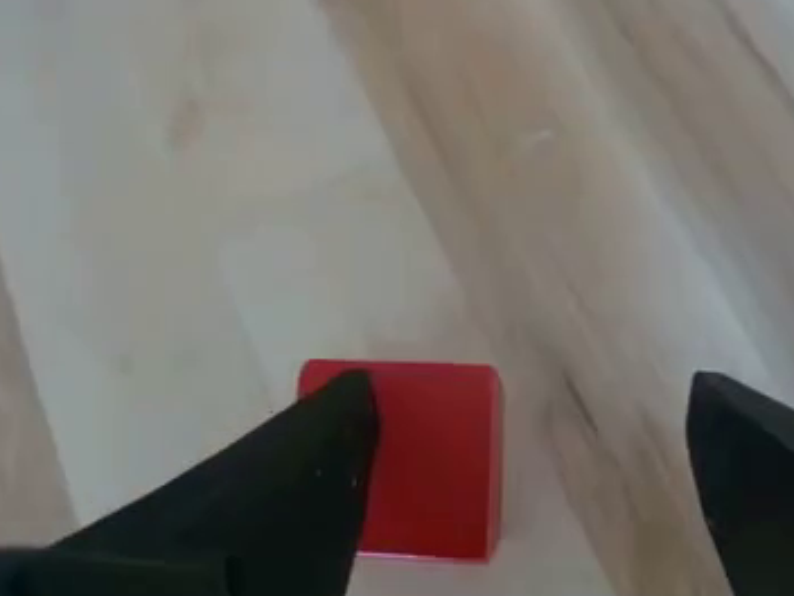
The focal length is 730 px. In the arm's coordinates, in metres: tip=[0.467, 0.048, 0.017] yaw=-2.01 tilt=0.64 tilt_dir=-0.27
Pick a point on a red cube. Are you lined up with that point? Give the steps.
Red cube: at (404, 461)
Going straight down, the gripper lands at: (538, 415)
Error right in the picture ≈ -0.019 m
Error up in the picture ≈ -0.009 m
Picture right, in the arm's axes = (cos(yaw), sin(yaw)) = (cos(-2.01), sin(-2.01)) = (-0.425, -0.905)
Picture up, in the arm's axes = (-sin(yaw), cos(yaw)) = (0.905, -0.425)
Move = error right × picture right + error up × picture up = -0.019 × (-0.425, -0.905) + (-0.009) × (0.905, -0.425) = (0.000, 0.021) m
Target = tip + move = (0.467, 0.048) + (0.000, 0.021) = (0.467, 0.069) m
Distance to move = √(0.000² + 0.021²) = 0.021 m
Lined up (within 0.02 m)? 0.021 ≥ 0.02, so no
